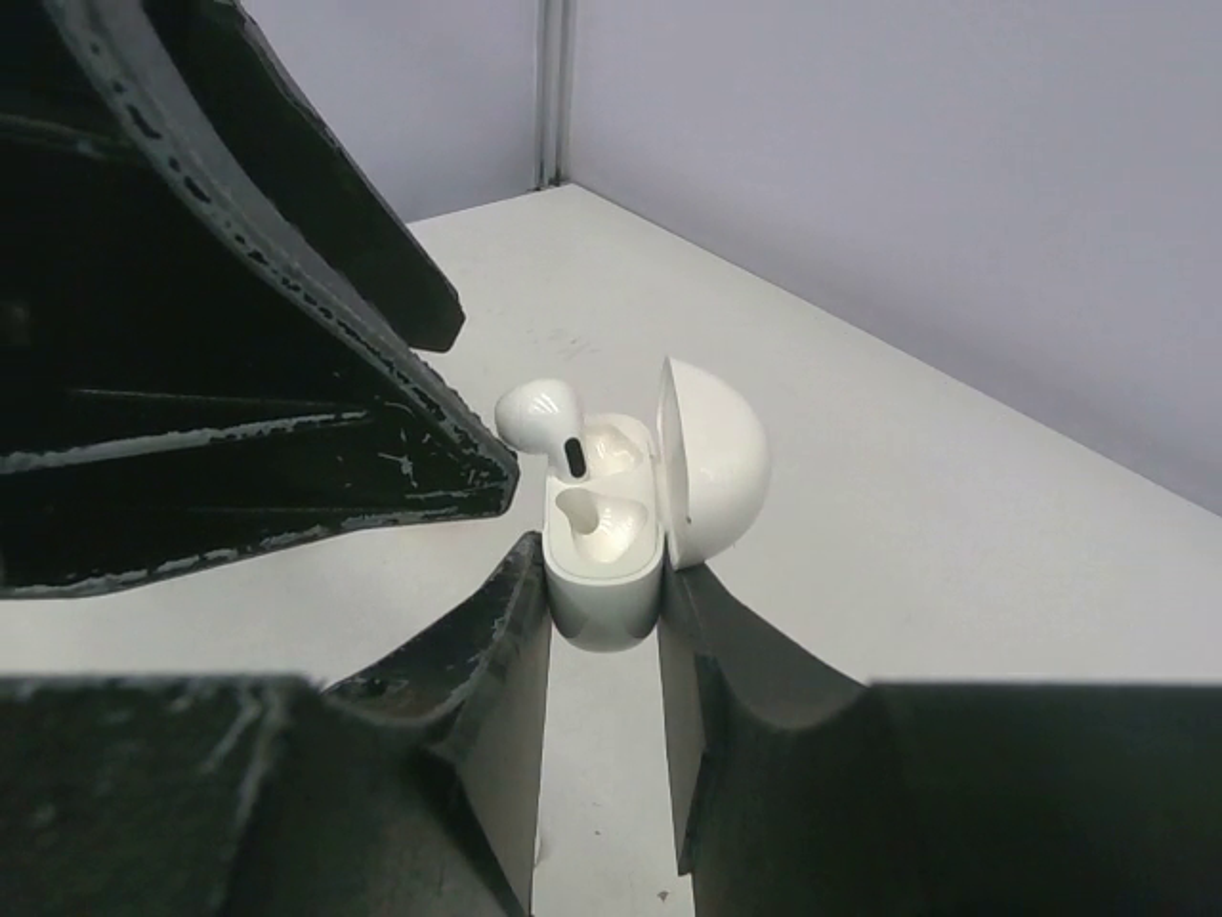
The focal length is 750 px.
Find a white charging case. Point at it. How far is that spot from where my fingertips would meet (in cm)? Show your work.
Where the fingertips would meet: at (606, 552), depth ≈ 14.9 cm
White charging case: at (680, 495), depth ≈ 11.6 cm
Forward = object depth - fingertip depth = 11.6 - 14.9 = -3.3 cm
Right of the fingertips ≈ 1.2 cm
Down from the fingertips ≈ -1.3 cm
Total distance = sqrt(forward^2 + right^2 + down^2) = sqrt((-3.3)^2 + 1.2^2 + (-1.3)^2) = 3.7 cm
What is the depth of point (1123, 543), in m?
0.48
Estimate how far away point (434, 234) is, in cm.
72.3
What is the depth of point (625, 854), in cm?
30.3
